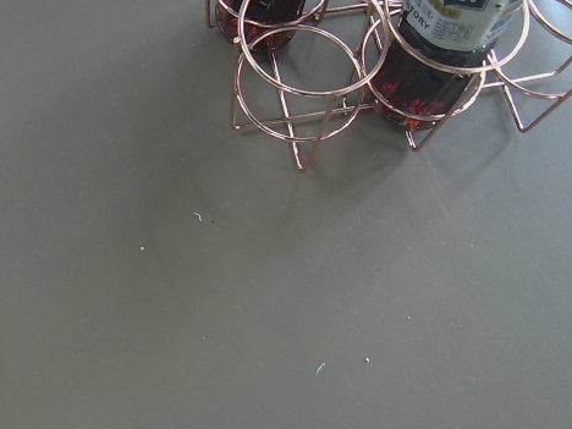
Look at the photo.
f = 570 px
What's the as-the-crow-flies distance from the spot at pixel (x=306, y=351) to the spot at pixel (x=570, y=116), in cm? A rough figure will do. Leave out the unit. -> 28
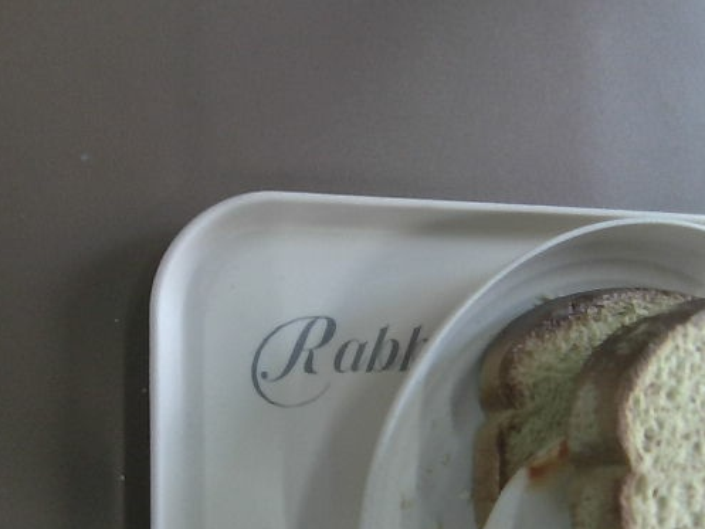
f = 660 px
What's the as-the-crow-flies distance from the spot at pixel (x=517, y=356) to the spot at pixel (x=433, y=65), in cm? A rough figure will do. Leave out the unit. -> 10
